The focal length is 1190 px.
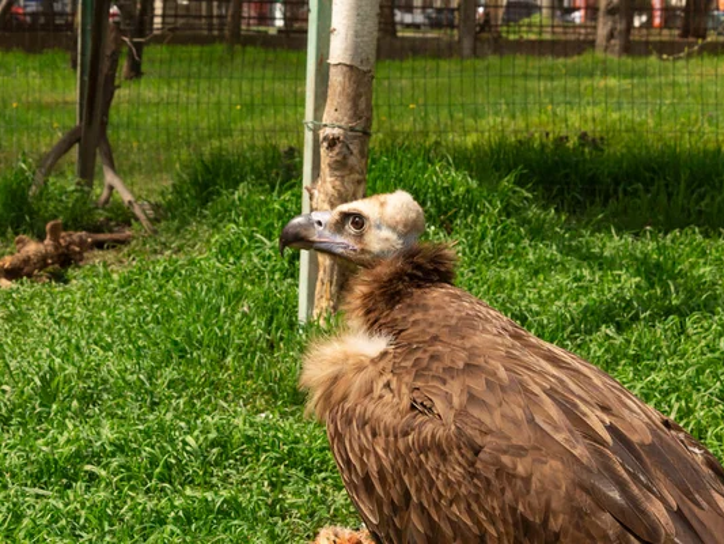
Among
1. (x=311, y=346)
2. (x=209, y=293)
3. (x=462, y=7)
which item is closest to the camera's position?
(x=311, y=346)

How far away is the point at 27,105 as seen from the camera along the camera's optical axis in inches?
423

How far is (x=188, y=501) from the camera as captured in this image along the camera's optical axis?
417 cm

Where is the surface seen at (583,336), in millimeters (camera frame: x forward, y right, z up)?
(5519, 1026, -299)

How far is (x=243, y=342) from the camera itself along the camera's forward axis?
535 centimetres

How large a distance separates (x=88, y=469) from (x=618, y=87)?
372 inches

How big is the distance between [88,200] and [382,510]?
5122 mm

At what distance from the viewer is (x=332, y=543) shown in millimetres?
3853

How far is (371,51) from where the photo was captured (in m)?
5.18

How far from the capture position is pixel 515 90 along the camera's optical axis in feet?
41.0

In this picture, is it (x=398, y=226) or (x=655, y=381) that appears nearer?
(x=398, y=226)

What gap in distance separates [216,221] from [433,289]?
145 inches

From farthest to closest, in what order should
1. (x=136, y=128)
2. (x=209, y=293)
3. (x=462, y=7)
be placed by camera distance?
(x=462, y=7), (x=136, y=128), (x=209, y=293)

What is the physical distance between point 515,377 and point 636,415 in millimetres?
347

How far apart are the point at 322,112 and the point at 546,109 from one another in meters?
5.41

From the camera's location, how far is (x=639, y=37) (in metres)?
19.6

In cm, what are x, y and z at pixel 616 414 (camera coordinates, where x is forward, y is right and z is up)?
(324, 69, -39)

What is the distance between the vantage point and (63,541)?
12.7 feet

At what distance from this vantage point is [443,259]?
156 inches

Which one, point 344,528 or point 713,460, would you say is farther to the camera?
point 344,528

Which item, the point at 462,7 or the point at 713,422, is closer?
the point at 713,422

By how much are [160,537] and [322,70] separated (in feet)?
8.30

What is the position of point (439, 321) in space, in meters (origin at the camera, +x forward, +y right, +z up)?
(3.59, 0.23, -0.15)
